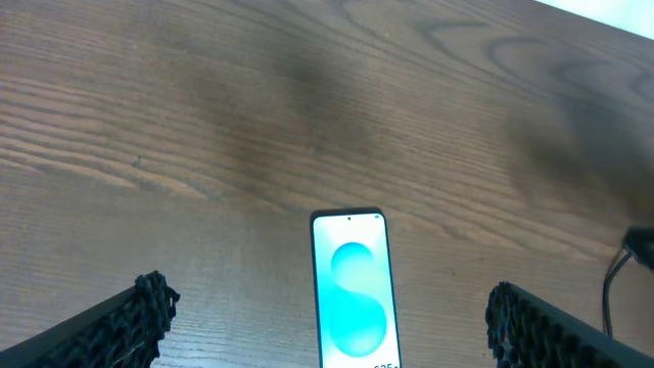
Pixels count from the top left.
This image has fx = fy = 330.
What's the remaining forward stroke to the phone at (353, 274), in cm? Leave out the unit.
17.2
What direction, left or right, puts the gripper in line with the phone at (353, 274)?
right
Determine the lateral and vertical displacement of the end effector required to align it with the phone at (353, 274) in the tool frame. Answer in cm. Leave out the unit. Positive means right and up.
(2.2, -14.1)
